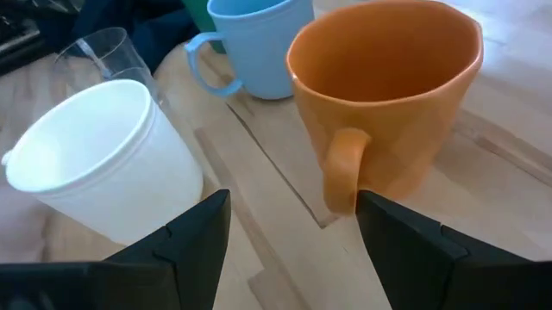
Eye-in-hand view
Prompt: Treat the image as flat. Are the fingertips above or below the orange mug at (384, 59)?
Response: Below

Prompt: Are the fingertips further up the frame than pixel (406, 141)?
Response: No

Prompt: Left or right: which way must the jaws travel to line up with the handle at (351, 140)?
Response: Right

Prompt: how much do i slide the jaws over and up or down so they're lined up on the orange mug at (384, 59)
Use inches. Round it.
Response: 2 inches to the right; 2 inches up

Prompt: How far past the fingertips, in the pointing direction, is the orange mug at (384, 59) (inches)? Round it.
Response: 3 inches

